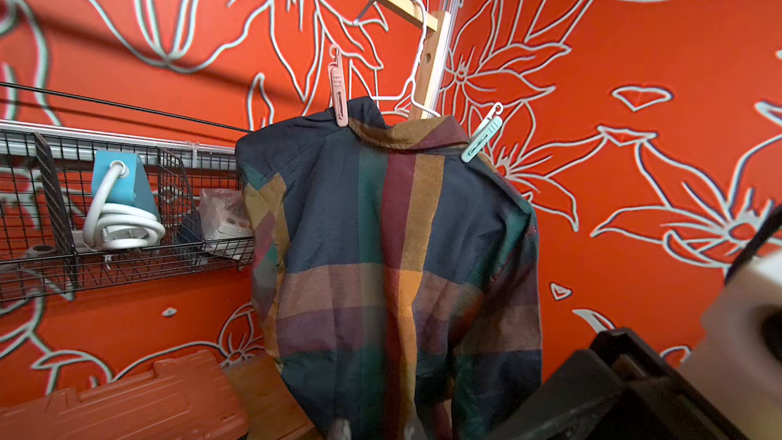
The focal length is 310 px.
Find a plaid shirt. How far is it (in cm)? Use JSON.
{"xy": [395, 274], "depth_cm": 36.6}
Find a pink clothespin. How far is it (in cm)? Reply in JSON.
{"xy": [336, 70], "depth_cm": 31.9}
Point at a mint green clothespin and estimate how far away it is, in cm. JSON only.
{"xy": [491, 123], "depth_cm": 36.2}
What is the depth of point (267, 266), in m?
0.373
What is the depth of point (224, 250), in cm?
39.8
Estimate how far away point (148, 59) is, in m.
0.398
